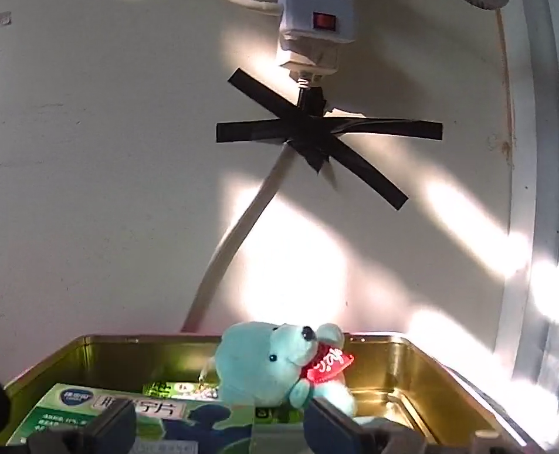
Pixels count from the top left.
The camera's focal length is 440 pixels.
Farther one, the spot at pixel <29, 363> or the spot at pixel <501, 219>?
the spot at pixel <501, 219>
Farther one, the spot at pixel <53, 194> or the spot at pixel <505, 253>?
the spot at pixel <505, 253>
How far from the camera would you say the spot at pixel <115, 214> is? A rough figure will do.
~38 centimetres
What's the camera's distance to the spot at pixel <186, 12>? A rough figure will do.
~38 centimetres
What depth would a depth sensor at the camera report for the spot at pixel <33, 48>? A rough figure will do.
~35 centimetres
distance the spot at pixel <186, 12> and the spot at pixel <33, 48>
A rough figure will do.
~15 centimetres
